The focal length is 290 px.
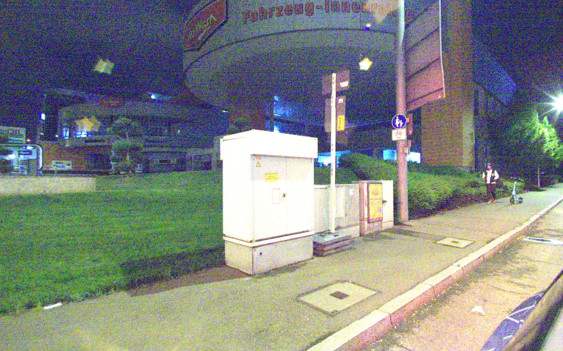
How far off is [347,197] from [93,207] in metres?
5.09

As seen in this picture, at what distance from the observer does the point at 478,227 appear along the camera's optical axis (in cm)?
741

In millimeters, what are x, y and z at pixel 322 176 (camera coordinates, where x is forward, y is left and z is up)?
(13157, -1835, -51)

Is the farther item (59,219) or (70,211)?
(70,211)

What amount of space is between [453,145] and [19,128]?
6393cm

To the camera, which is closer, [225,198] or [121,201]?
[225,198]

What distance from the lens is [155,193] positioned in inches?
311

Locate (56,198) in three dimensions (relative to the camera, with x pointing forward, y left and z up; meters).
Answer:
(5.83, 4.47, -0.44)

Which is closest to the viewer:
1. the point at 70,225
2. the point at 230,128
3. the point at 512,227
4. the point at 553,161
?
the point at 70,225

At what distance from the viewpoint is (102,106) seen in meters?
47.3

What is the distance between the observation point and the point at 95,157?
187 feet

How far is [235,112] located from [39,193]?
43.3 meters

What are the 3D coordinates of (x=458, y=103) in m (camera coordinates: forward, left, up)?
(24.23, -14.51, 5.70)

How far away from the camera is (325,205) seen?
5606 mm

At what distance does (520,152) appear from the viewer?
2846 centimetres

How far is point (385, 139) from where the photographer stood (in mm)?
44047

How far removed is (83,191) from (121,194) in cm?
74

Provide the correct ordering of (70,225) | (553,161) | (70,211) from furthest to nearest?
(553,161) → (70,211) → (70,225)

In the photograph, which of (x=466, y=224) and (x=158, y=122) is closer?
(x=466, y=224)

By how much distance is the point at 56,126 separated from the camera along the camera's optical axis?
53.3m

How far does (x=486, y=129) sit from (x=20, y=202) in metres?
41.6

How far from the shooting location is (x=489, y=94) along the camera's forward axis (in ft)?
125

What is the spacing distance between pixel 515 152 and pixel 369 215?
30.1m
